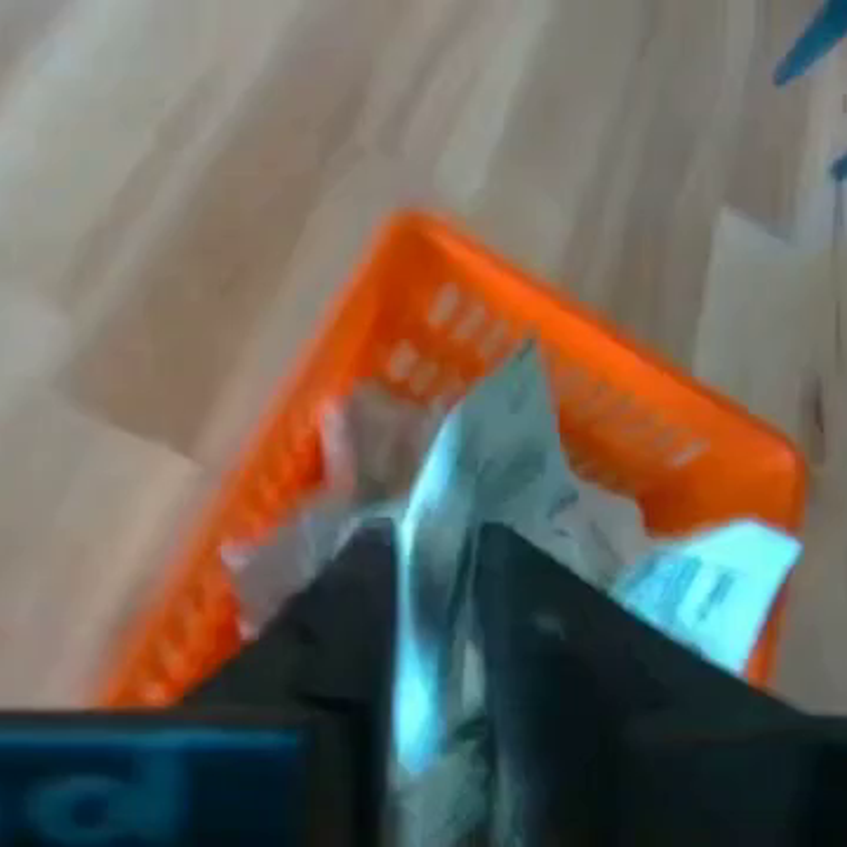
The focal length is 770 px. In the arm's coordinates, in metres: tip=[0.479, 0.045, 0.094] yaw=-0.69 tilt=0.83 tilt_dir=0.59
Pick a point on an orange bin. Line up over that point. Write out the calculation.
Orange bin: pixel (436, 309)
Where the gripper would land: (308, 655)
Offset right in the image ≈ 0.019 m
Offset up in the image ≈ 0.076 m
Image right, in the arm's axes = (cos(yaw), sin(yaw)) = (cos(-0.69), sin(-0.69)) = (0.771, -0.637)
Image up, in the arm's axes = (-sin(yaw), cos(yaw)) = (0.637, 0.771)
Move = offset right * image right + offset up * image up = 0.019 * (0.771, -0.637) + 0.076 * (0.637, 0.771) = (0.063, 0.046) m
New position = tip + move = (0.479, 0.045) + (0.063, 0.046) = (0.542, 0.091) m
Length of the move = sqrt(0.063^2 + 0.046^2) = 0.078 m
Lined up already (within 0.02 m)? 0.078 >= 0.02, so no
